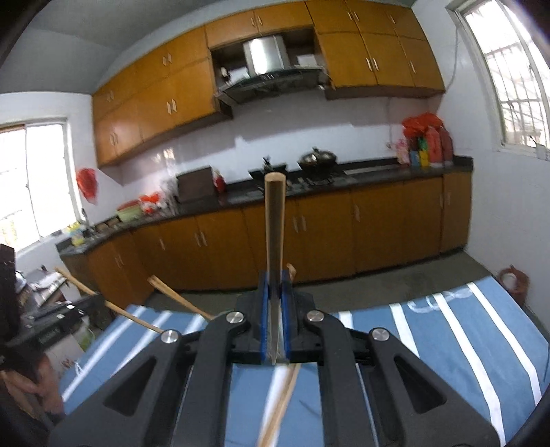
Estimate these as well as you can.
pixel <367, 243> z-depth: 147cm
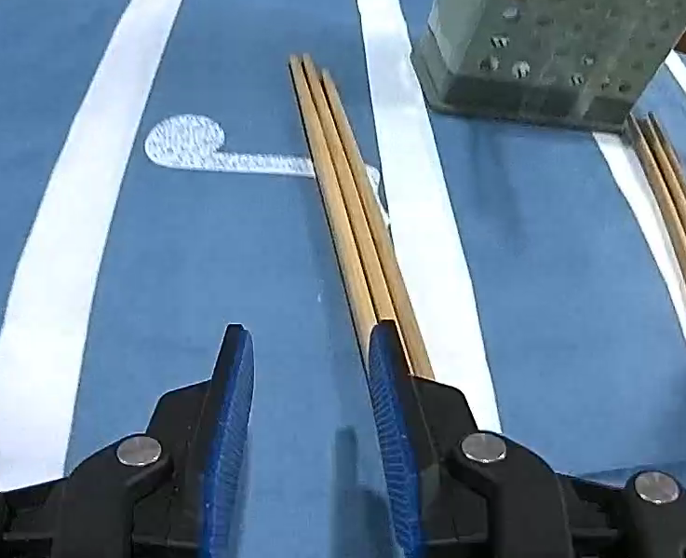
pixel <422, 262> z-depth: 22cm
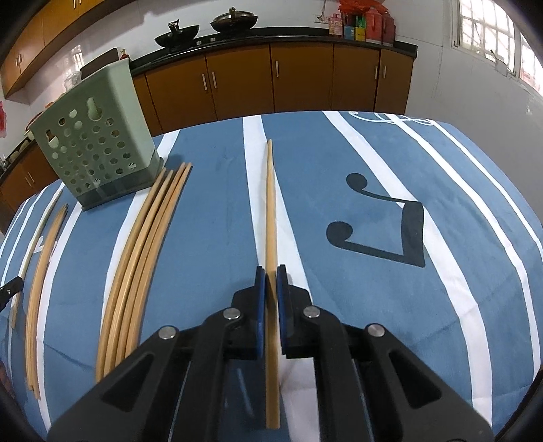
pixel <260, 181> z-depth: 20cm
